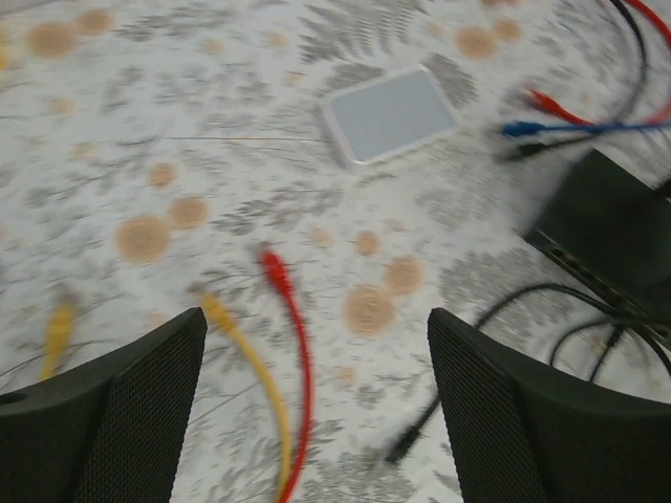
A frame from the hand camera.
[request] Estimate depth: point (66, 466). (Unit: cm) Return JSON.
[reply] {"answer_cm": 7}
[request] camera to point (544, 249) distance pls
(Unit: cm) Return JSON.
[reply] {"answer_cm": 38}
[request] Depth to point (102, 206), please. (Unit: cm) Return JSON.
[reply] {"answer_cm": 34}
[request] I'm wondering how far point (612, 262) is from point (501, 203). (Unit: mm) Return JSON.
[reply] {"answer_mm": 97}
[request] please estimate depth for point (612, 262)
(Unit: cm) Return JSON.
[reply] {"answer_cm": 36}
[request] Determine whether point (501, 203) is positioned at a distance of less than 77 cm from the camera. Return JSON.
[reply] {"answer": true}
